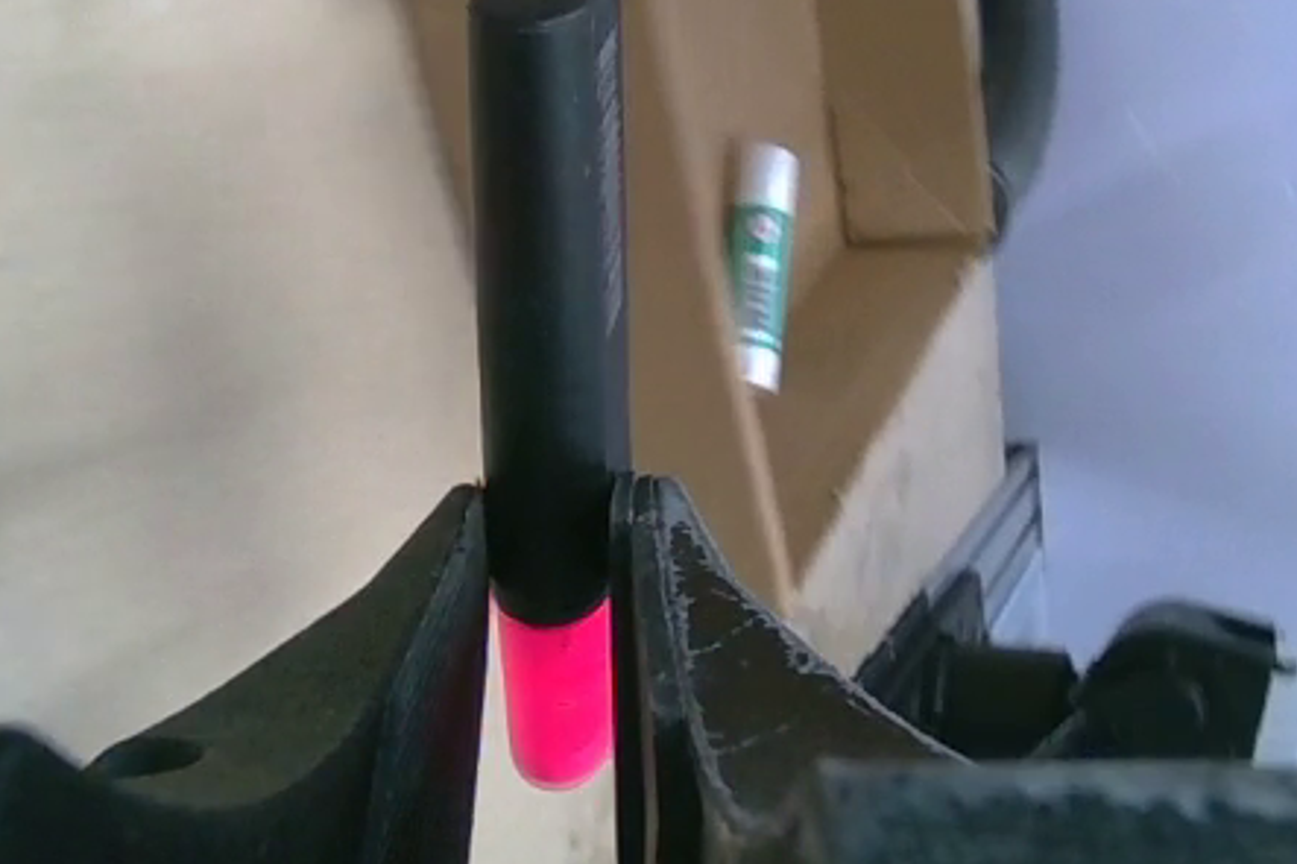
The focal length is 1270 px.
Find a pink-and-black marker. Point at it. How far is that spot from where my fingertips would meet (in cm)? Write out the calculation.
Where the fingertips would meet: pixel (570, 493), depth ≈ 14.8 cm
Pink-and-black marker: pixel (543, 7), depth ≈ 11.5 cm
Ahead = object depth - fingertip depth = 11.5 - 14.8 = -3.3 cm
Right of the fingertips ≈ -0.1 cm
Down from the fingertips ≈ -4.9 cm
Distance = √(ahead² + right² + down²) = √((-3.3)² + (-0.1)² + (-4.9)²) = 5.9 cm
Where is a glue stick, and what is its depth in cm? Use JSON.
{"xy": [768, 168], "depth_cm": 42.2}
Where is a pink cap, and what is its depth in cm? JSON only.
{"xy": [551, 657], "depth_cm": 13.9}
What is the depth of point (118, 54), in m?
0.211
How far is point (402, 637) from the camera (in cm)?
9.7
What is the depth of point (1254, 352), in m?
0.793
